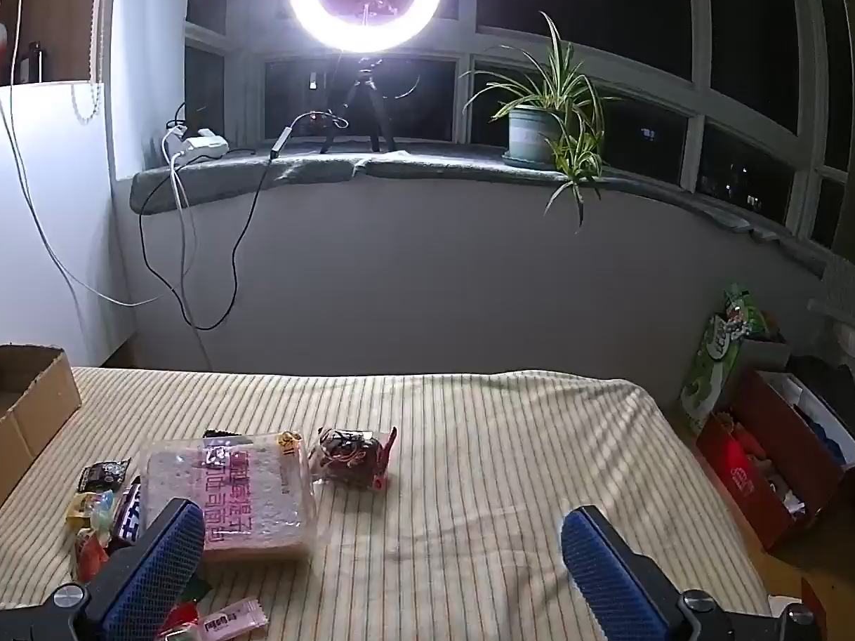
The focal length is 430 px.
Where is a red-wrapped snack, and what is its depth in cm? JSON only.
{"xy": [355, 458], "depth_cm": 29.7}
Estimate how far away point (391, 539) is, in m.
0.270
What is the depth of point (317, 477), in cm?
31.7
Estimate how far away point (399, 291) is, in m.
0.717
